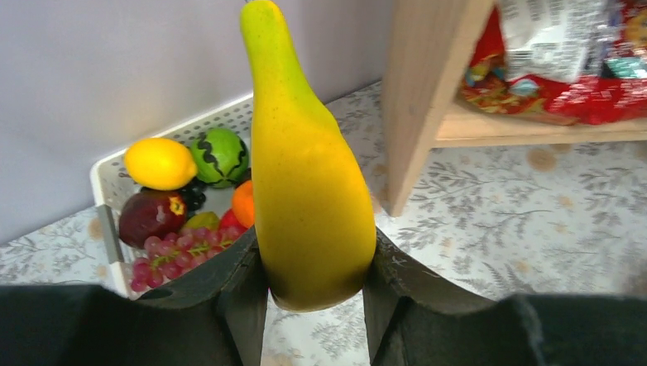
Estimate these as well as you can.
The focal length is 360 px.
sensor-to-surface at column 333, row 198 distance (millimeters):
89
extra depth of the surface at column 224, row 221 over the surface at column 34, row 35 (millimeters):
126
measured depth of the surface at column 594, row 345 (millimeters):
31
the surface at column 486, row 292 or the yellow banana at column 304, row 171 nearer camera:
yellow banana at column 304, row 171
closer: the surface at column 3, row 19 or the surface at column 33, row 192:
surface at column 3, row 19
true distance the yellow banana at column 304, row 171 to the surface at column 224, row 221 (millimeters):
359
